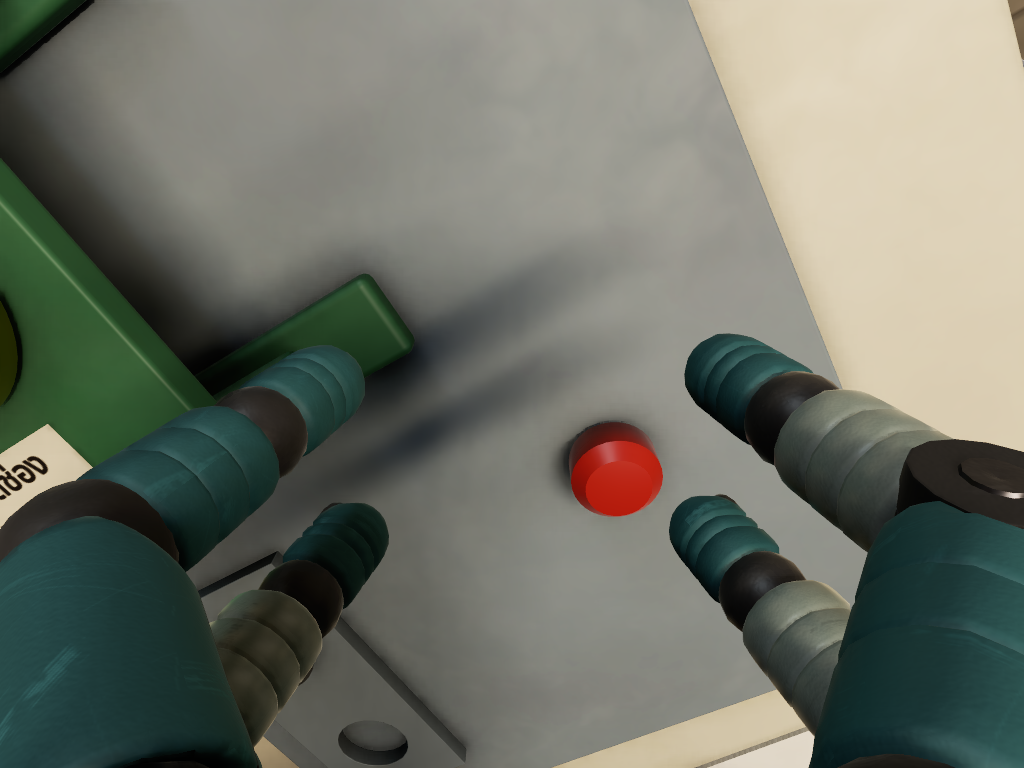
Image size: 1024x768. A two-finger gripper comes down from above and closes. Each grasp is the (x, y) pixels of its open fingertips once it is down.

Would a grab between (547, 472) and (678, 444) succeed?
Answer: Yes

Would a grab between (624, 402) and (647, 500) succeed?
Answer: Yes

